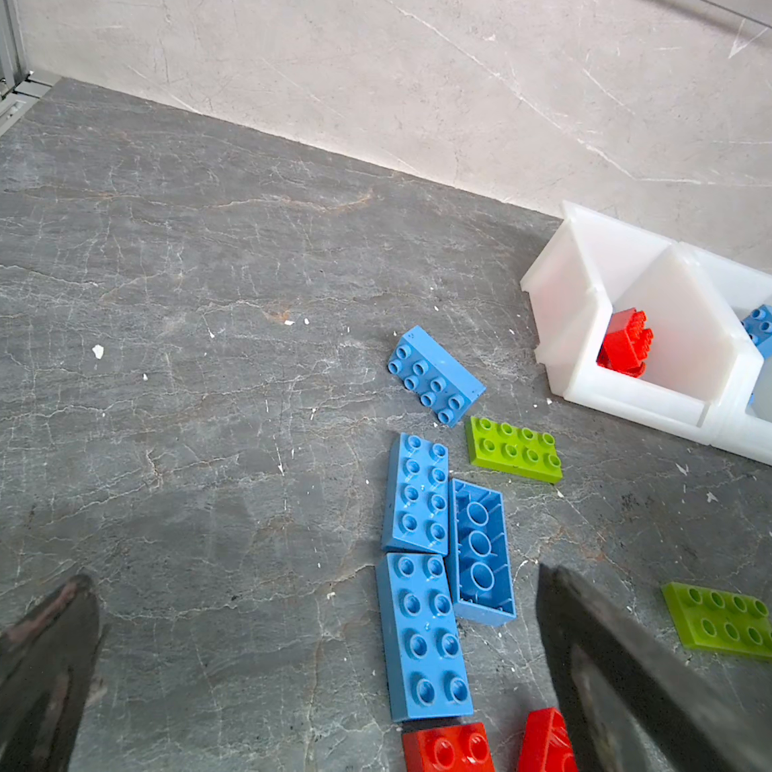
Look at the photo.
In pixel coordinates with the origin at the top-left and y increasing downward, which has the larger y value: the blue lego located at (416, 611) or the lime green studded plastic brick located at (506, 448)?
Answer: The blue lego
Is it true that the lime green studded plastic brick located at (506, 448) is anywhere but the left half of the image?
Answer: Yes
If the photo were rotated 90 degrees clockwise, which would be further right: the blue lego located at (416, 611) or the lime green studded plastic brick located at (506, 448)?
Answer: The lime green studded plastic brick
